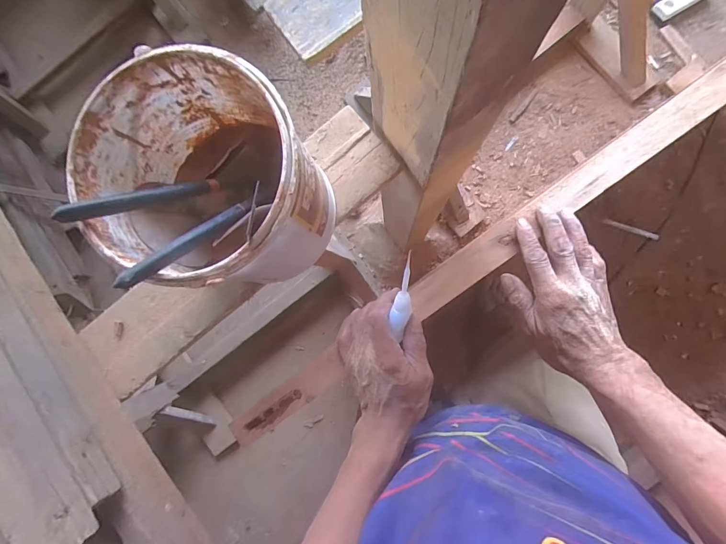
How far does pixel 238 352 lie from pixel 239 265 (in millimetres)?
1082

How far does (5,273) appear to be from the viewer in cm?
47.1

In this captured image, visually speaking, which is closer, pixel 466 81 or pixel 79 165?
pixel 466 81

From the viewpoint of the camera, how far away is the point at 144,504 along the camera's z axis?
42.7 cm

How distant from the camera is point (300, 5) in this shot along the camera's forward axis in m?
0.563

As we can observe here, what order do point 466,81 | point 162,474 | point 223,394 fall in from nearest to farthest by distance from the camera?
1. point 466,81
2. point 162,474
3. point 223,394

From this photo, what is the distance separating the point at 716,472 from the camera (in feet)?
0.947

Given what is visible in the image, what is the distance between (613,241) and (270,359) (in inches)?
48.03

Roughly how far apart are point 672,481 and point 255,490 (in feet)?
4.365

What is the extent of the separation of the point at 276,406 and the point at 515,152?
1.127 m

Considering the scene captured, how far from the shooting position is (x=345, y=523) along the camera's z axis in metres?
0.346

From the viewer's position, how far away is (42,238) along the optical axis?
4.058 feet

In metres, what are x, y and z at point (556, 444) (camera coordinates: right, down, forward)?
(0.191, 0.170, 0.360)

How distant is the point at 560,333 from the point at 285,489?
4.301 feet

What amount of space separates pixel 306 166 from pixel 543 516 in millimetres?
321

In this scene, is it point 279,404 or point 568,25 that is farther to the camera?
point 568,25

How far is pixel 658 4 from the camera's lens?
3.912 ft

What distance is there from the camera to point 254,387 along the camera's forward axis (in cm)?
132.2

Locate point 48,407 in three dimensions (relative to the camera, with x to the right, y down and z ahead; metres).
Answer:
(-0.356, 0.153, 0.413)

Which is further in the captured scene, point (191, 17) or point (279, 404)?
point (191, 17)

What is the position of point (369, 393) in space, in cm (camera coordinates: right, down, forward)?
(0.7, 12.9, 38.7)

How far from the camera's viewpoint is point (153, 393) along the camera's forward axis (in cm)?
112.6

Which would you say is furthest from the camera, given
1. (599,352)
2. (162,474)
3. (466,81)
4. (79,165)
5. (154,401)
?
(154,401)
